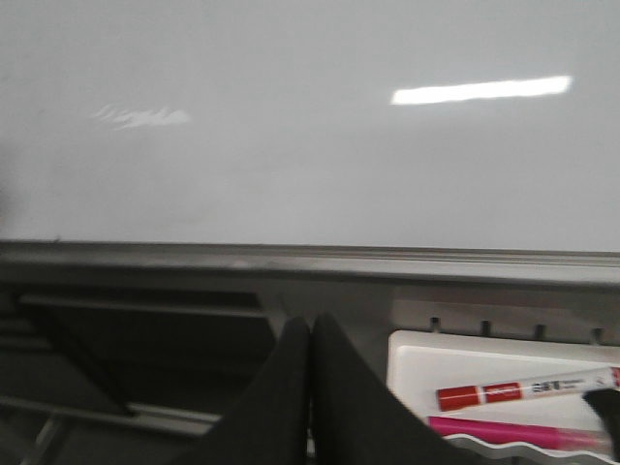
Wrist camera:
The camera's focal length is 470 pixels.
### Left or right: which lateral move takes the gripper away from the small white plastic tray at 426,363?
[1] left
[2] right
1

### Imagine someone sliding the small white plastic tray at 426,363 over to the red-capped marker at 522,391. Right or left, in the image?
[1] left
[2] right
2

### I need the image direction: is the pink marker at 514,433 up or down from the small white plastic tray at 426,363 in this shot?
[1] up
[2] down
2

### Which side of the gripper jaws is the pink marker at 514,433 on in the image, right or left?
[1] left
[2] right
2

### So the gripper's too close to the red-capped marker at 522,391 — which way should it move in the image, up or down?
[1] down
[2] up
2

